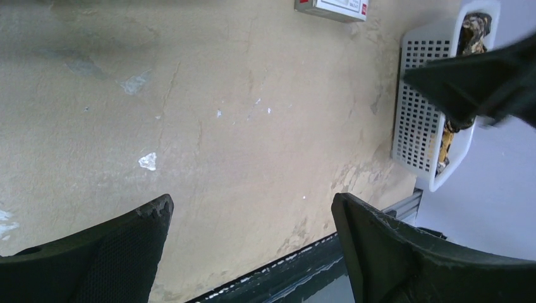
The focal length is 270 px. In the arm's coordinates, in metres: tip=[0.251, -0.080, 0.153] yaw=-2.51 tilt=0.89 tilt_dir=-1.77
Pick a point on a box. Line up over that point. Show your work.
Box: pixel (351, 15)
Spot straight below the gripper: (158, 148)
Gap right in the picture ~ 0.241 m
Gap up in the picture ~ 0.140 m
Picture right, in the arm's axes = (cos(yaw), sin(yaw)) = (cos(-2.51), sin(-2.51)) = (-0.807, -0.590)
Picture up, in the arm's axes = (-sin(yaw), cos(yaw)) = (0.590, -0.807)
Move = gap right * picture right + gap up * picture up = 0.241 * (-0.807, -0.590) + 0.140 * (0.590, -0.807) = (-0.112, -0.255) m
Goal = tip + move = (0.251, -0.080) + (-0.112, -0.255) = (0.139, -0.335) m
Length of the move = sqrt((-0.112)**2 + (-0.255)**2) = 0.279 m
Already lined up (within 0.02 m)? 0.279 >= 0.02, so no
